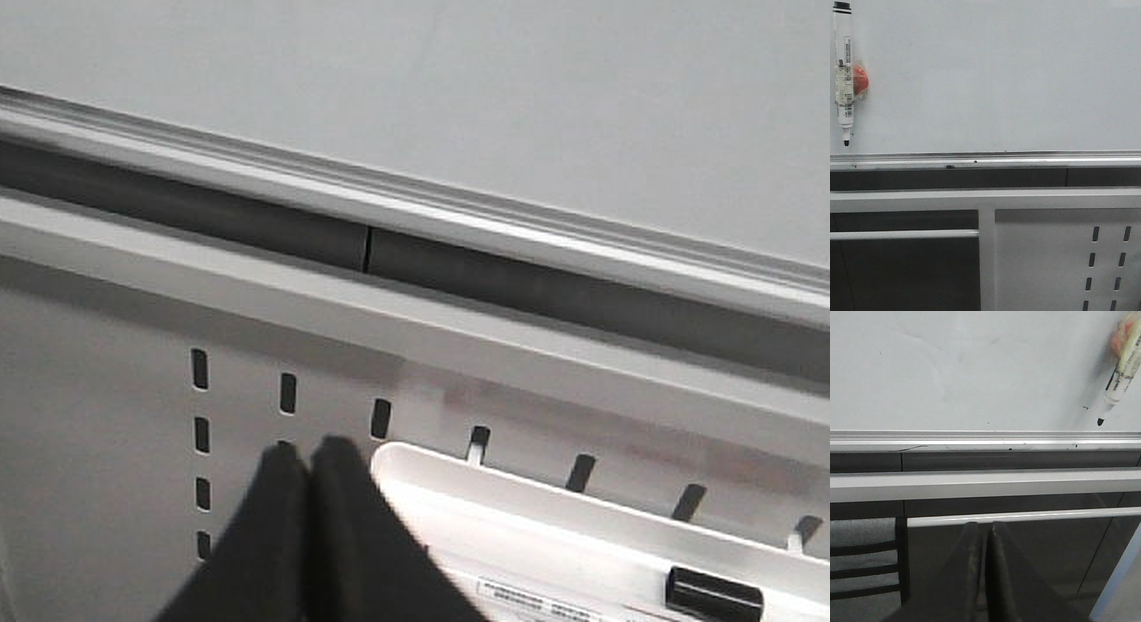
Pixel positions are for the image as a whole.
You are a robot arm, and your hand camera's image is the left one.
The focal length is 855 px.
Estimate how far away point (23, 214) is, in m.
0.335
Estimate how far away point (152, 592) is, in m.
0.486
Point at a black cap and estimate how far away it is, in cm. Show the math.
Pixel: (713, 592)
Endpoints: (705, 619), (720, 577)
Size in the image = sqrt((720 - 705)**2 + (619 - 577)**2) = 45 px
Actual size ~ 1.7 cm
Depth = focal length * actual size / size in the image = 855 * 1.7 / 45 = 32.3 cm
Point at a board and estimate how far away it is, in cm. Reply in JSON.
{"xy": [450, 30], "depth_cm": 24.4}
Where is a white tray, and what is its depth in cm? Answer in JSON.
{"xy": [573, 544], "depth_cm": 34.0}
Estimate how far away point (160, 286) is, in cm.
32.8
